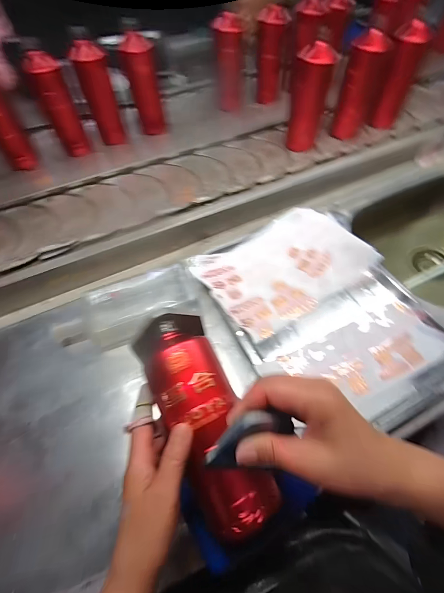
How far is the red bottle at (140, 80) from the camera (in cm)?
67.2
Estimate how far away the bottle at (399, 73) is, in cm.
63.8
